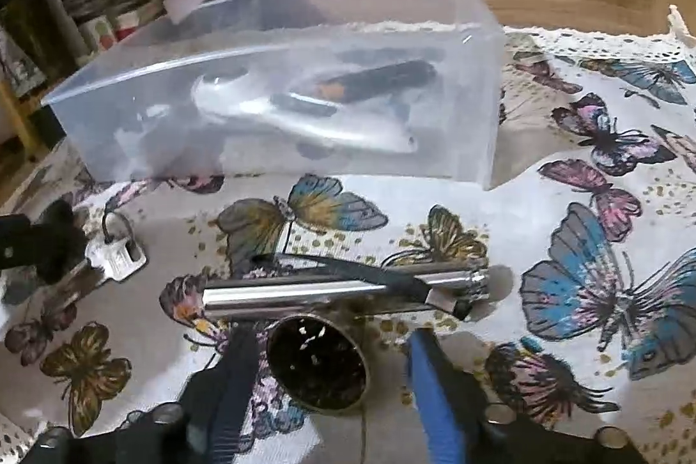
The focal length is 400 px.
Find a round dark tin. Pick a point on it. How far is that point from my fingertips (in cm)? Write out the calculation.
Where the fingertips would meet: pixel (334, 352), depth ≈ 12.9 cm
Round dark tin: pixel (319, 363), depth ≈ 12.1 cm
Forward = object depth - fingertip depth = 12.1 - 12.9 = -0.8 cm
Right of the fingertips ≈ -0.5 cm
Down from the fingertips ≈ 0.2 cm
Straight-line distance = √(forward² + right² + down²) = √((-0.8)² + (-0.5)² + 0.2²) = 1.0 cm
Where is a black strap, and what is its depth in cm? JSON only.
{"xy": [401, 286], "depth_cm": 13.2}
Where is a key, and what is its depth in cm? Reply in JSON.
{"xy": [117, 258], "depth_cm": 18.3}
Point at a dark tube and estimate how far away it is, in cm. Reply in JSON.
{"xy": [379, 79], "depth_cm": 15.0}
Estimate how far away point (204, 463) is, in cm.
6.4
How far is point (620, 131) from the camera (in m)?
0.186
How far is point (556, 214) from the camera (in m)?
0.153
